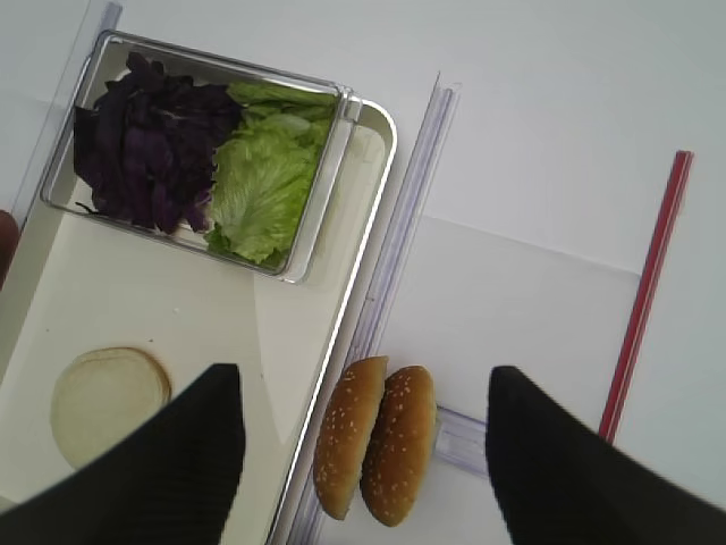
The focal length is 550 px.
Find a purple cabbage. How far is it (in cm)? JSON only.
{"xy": [148, 141], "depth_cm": 38.8}
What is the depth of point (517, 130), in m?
0.394
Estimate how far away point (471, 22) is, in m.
0.411
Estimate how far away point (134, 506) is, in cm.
6.9
